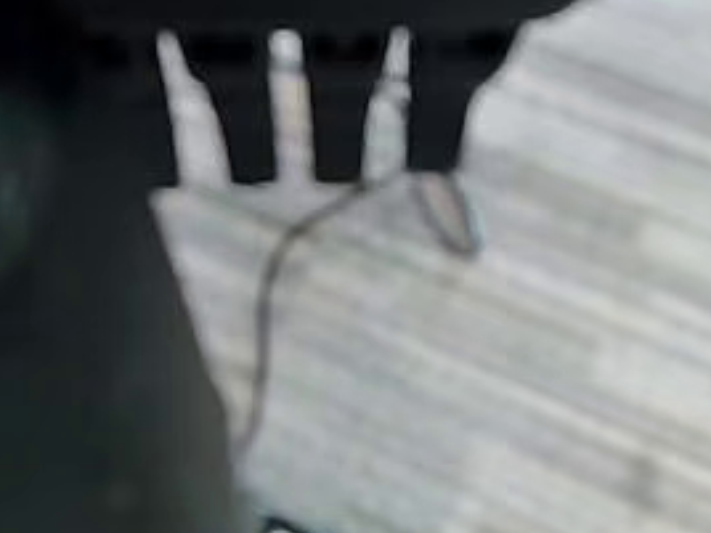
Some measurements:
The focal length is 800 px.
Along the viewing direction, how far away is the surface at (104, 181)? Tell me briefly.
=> The depth of the surface at (104, 181) is 0.080 m.
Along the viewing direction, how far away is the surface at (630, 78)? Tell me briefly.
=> The depth of the surface at (630, 78) is 0.589 m.
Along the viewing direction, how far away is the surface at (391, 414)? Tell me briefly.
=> The depth of the surface at (391, 414) is 0.546 m.
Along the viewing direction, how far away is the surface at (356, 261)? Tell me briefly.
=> The depth of the surface at (356, 261) is 0.569 m.
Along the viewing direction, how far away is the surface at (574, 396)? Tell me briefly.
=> The depth of the surface at (574, 396) is 0.542 m.
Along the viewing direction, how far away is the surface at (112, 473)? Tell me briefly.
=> The depth of the surface at (112, 473) is 0.089 m.
